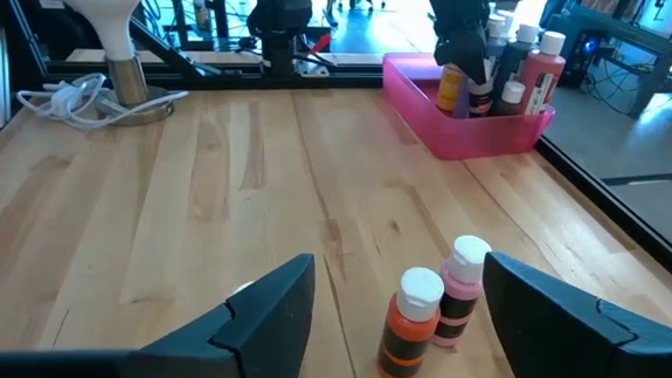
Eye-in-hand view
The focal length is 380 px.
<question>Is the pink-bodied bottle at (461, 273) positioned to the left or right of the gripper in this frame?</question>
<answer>right</answer>
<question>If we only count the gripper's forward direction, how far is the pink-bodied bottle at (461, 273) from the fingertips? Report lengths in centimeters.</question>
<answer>approximately 13.1 centimeters</answer>
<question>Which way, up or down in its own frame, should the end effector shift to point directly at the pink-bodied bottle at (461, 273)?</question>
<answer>down</answer>
